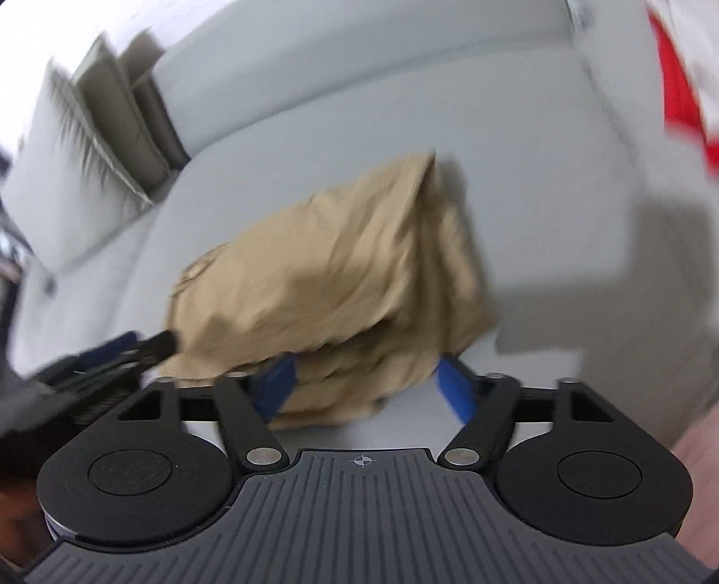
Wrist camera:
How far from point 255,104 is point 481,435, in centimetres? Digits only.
72.4
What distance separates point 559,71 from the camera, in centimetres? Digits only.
32.5
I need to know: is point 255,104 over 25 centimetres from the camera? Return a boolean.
true
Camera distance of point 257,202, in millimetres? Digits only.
494
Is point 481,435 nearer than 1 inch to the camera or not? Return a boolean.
false
